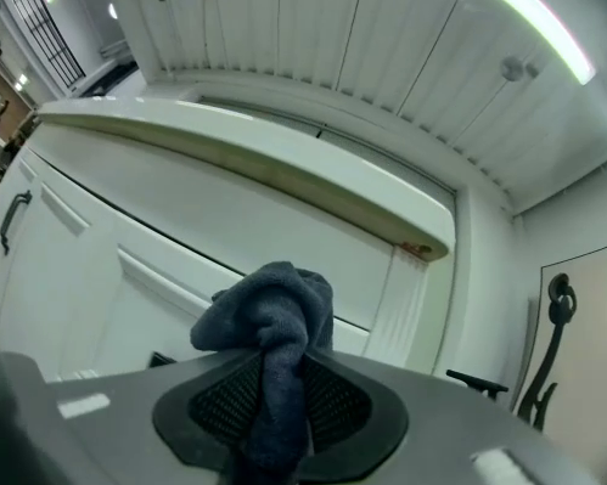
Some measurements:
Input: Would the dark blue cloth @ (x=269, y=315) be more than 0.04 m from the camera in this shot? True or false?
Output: True
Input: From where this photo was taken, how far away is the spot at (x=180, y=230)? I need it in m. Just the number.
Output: 0.147
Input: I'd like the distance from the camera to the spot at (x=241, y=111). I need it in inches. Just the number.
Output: 72.7
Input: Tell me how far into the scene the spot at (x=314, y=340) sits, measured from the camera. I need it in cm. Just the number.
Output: 9.7
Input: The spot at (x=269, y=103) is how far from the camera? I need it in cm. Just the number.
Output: 182.7
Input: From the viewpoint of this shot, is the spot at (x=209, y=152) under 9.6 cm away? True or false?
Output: False
